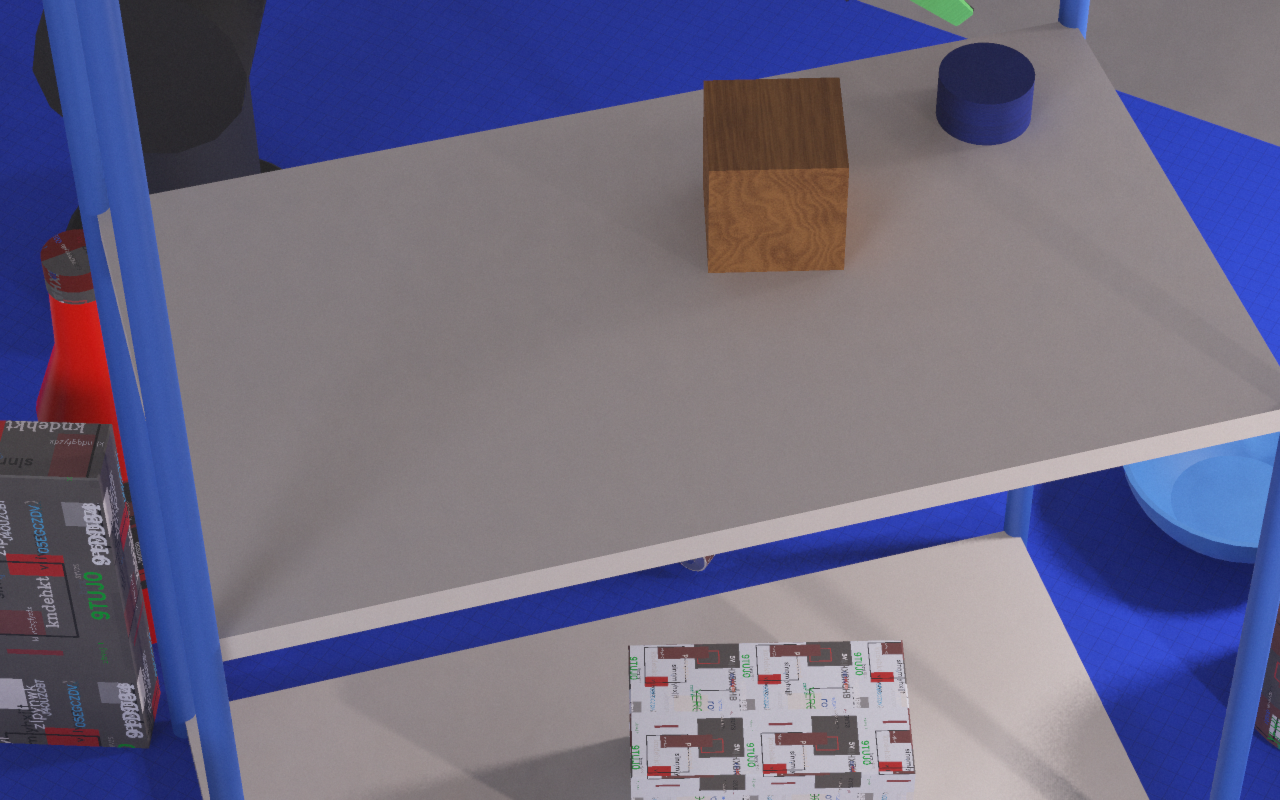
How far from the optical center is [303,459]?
46.63 inches

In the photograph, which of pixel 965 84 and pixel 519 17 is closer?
pixel 965 84

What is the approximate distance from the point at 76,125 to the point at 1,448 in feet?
0.66

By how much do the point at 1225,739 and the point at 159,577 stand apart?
46.9cm

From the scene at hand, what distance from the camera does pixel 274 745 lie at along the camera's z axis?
1.50m

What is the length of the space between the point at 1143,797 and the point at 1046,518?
18.5 cm

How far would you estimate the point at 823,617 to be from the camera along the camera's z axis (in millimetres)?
1547

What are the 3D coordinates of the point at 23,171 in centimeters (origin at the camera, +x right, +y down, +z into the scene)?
(-34.2, -12.7, 179.5)

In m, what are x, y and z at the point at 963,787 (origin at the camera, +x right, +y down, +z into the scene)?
(0.148, 0.177, 1.476)

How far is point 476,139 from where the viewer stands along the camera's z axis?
4.290 feet

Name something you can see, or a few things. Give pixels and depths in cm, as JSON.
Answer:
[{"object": "block", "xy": [774, 175], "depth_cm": 121.6}]

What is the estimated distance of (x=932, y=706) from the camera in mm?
1509

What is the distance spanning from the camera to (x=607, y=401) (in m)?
1.20

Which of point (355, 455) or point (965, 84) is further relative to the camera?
point (965, 84)

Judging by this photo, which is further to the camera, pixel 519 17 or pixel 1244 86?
pixel 1244 86

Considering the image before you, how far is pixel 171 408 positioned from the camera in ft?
3.39

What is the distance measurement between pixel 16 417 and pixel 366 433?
1.698 feet

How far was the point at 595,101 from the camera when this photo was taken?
183.2 cm
